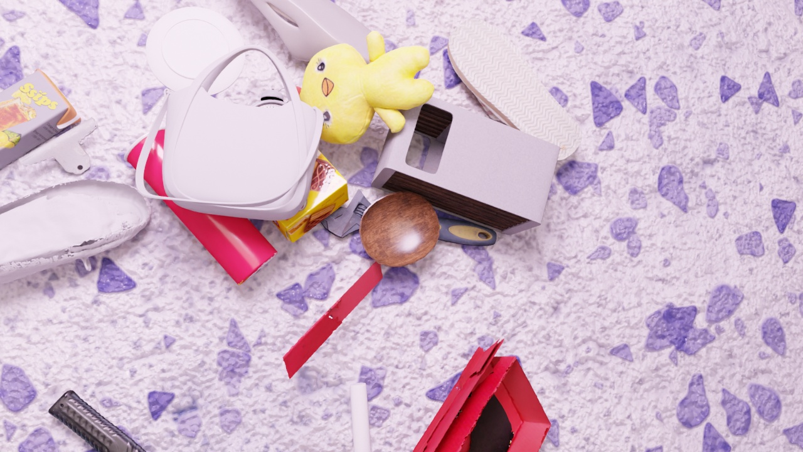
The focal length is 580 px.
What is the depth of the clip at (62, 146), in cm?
75.5
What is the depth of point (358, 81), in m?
0.718
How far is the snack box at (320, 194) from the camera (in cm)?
78.7
